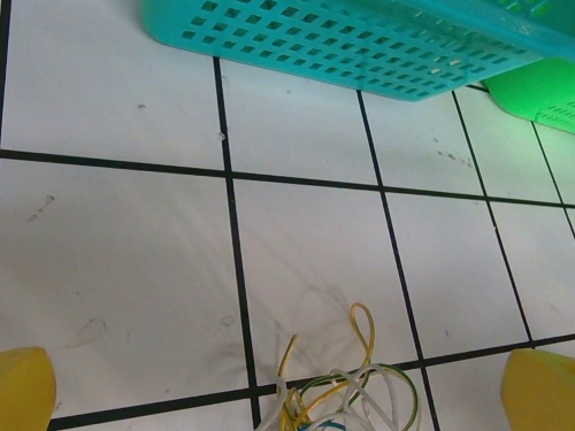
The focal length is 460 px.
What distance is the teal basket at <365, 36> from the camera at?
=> 0.219 m
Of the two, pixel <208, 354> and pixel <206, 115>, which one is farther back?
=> pixel <206, 115>
